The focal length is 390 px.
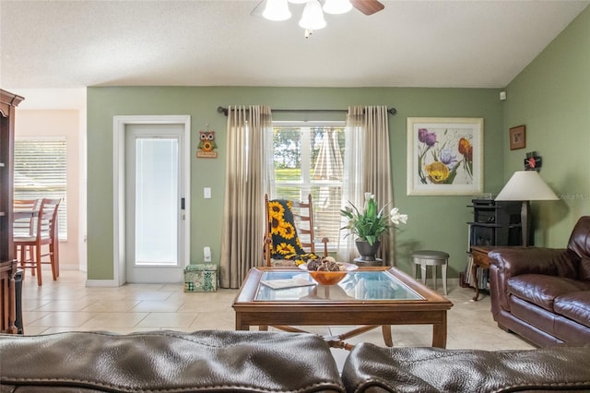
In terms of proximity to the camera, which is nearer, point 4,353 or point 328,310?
point 4,353

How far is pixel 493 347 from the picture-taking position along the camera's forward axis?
2873 mm

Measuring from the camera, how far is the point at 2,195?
2754mm

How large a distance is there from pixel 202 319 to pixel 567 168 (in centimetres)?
380

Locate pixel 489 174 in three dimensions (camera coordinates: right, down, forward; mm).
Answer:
(2433, -270, 4883)

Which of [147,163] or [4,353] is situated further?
[147,163]

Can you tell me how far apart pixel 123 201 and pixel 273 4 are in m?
3.35

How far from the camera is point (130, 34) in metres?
3.75

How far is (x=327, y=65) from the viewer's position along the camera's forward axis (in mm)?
4348

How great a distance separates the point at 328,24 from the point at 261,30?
66 centimetres

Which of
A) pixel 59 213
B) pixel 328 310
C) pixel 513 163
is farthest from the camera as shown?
pixel 59 213

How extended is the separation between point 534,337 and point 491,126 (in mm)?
2900

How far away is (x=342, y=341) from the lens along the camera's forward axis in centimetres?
245

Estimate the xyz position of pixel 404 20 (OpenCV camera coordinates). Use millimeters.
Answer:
(1036, -1666, 3711)

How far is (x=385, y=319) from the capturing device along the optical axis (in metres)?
2.13

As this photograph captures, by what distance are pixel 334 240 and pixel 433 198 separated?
1333 mm

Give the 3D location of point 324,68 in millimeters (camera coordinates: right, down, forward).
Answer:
(327, -1439, 4410)

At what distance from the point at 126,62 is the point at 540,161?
4622 mm

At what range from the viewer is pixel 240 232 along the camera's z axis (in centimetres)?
464

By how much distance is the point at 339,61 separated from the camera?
4285 mm

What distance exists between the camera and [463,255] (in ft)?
16.0

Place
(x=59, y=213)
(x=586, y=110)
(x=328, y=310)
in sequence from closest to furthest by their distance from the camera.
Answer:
(x=328, y=310), (x=586, y=110), (x=59, y=213)

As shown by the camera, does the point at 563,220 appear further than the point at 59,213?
No
